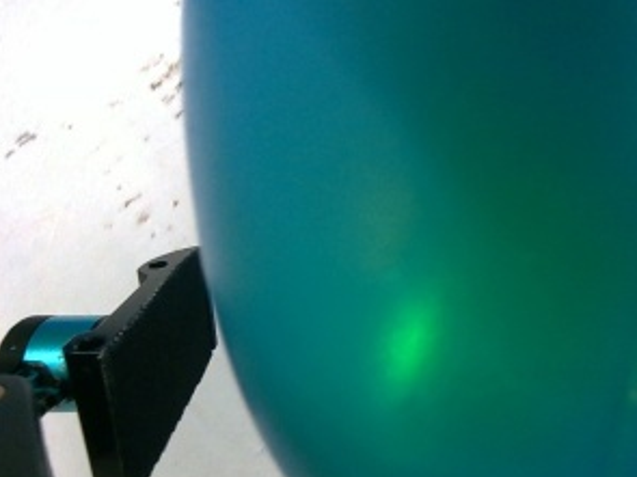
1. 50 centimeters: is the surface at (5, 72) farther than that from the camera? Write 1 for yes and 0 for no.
0
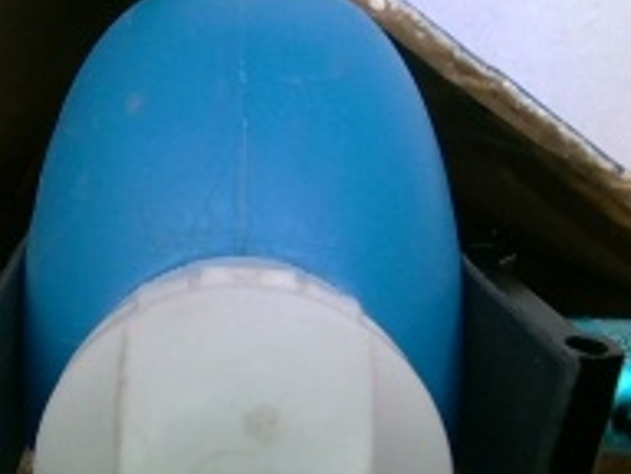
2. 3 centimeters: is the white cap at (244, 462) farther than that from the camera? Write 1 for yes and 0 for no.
1
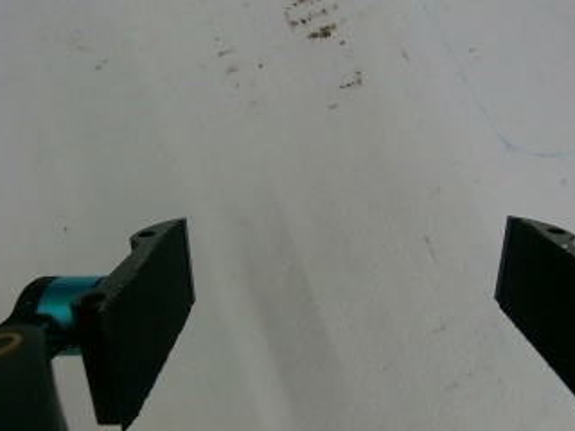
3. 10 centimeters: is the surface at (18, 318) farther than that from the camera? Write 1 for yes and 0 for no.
0
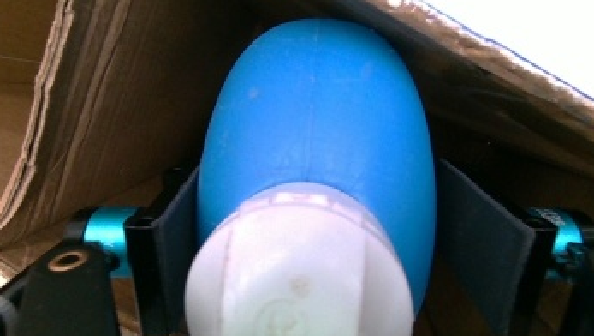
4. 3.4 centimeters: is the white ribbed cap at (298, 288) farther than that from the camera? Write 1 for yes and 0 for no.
1
